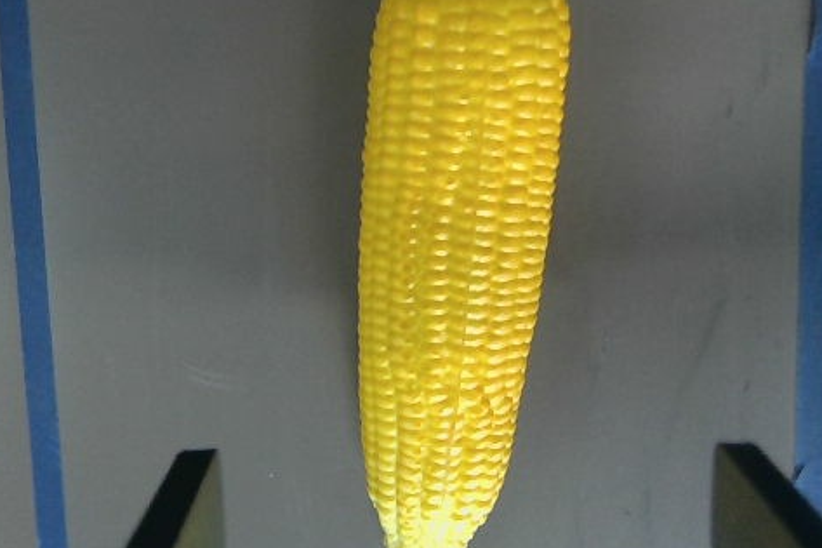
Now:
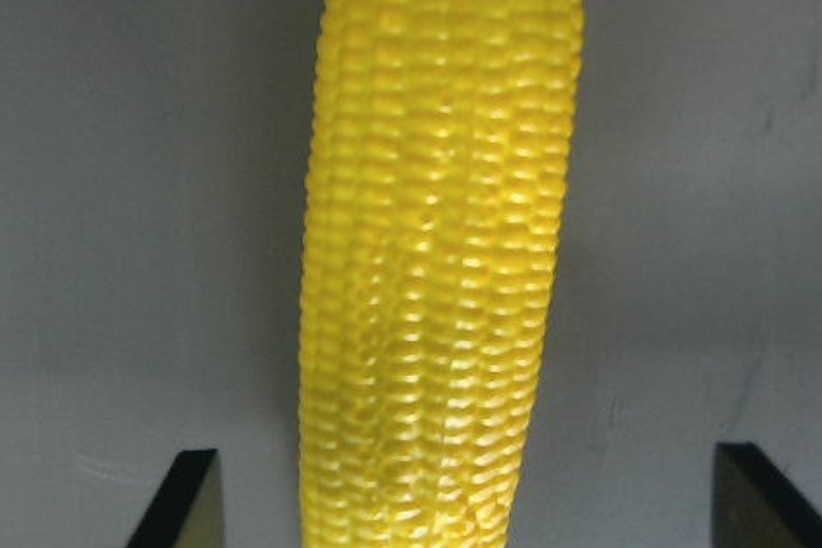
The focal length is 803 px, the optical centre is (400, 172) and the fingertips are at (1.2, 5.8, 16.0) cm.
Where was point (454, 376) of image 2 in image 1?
[471, 296]
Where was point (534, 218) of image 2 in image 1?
[531, 181]
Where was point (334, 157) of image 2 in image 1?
[383, 137]
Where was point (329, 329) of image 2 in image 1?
[380, 263]
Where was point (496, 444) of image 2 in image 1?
[504, 349]
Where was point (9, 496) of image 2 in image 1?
[137, 399]
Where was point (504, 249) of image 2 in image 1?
[508, 204]
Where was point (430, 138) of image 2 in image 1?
[452, 122]
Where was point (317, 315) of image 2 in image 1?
[371, 254]
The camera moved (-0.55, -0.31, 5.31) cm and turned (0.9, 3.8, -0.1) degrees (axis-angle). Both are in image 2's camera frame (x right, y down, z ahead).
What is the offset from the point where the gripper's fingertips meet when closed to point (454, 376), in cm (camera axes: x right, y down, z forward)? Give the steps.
Match in image 1: (471, 296)
Lens distortion: small
Corrected for the turn = (471, 296) rotated by (-0.9, -3.8, 0.1) degrees = (417, 309)
Disparity in y = 309 − 376 = -67 px
Pixels from centre = 309 − 172 = 137 px
Depth = (focal length × move down − pixels from centre × move ahead) / disparity = (803 × (-0.31) − 137 × 5.31) / (-67) = (-248.93 − 727.47) / (-67) = -976.4 / (-67) = 14.6 cm
Right of the camera = (x − centre x) × depth / focal length = (454 − 400) × 14.6 / 803 = 1.0 cm
Down from the camera = (y − centre y) × depth / focal length = (376 − 172) × 14.6 / 803 = 3.7 cm
From the fingertips = (right, down, depth) − fingertips = (1.0, 3.7, 14.6) − (1.2, 5.8, 16.0) = (-0.2, -2.1, -1.4) cm
Would closing now pinch that exact spot? no
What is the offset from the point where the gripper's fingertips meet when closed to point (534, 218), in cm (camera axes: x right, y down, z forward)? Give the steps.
Match in image 1: (531, 181)
Lens distortion: small
Corrected for the turn = (531, 181) rotated by (-0.9, -3.8, 0.1) degrees = (477, 194)
Disparity in x = 477 − 534 = -57 px
Pixels from centre = 477 − 400 = 77 px
Depth = (focal length × move right − pixels from centre × move ahead) / disparity = (803 × (-0.55) − 77 × 5.31) / (-57) = (-441.65 − 408.87) / (-57) = -850.52 / (-57) = 14.9 cm
Right of the camera = (x − centre x) × depth / focal length = (534 − 400) × 14.9 / 803 = 2.5 cm
Down from the camera = (y − centre y) × depth / focal length = (218 − 172) × 14.9 / 803 = 0.9 cm
From the fingertips = (right, down, depth) − fingertips = (2.5, 0.9, 14.9) − (1.2, 5.8, 16.0) = (1.3, -4.9, -1.1) cm
Would closing now pinch that exact spot? no
